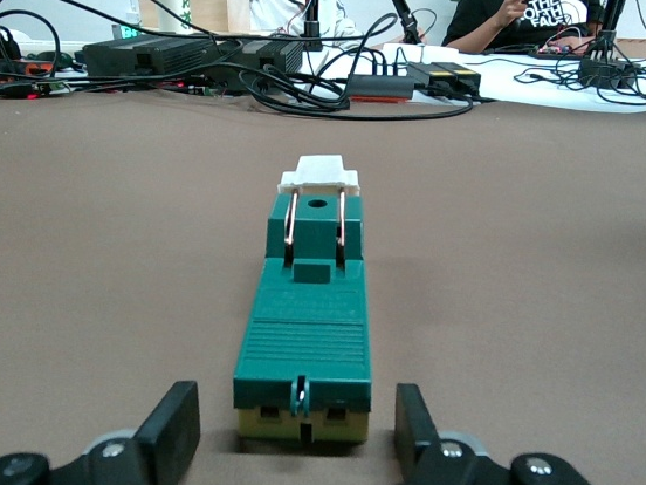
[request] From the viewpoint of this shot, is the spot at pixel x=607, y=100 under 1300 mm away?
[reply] yes
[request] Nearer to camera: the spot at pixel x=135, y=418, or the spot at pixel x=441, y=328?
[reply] the spot at pixel x=135, y=418
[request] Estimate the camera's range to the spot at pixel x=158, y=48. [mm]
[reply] about 659 mm
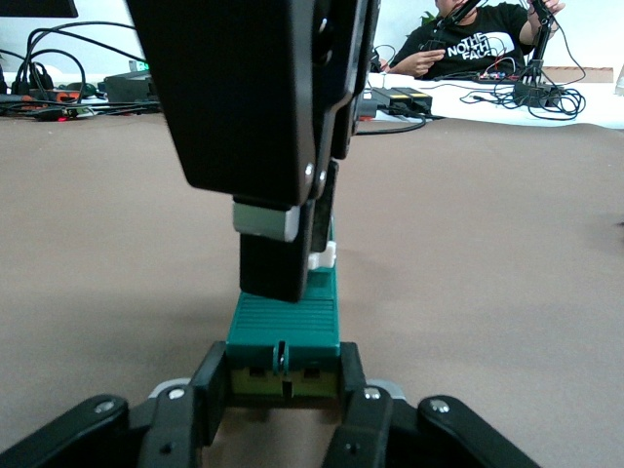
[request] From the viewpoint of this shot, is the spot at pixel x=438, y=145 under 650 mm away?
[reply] yes
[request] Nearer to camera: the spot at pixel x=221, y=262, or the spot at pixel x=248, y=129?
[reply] the spot at pixel x=248, y=129
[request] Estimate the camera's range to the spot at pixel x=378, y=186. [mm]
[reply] about 359 mm
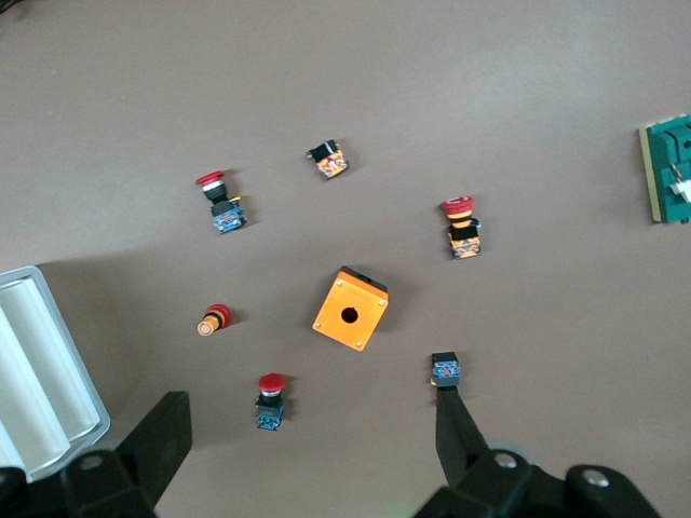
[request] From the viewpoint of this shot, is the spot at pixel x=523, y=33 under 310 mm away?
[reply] no
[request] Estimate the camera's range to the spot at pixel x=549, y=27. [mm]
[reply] about 486 mm
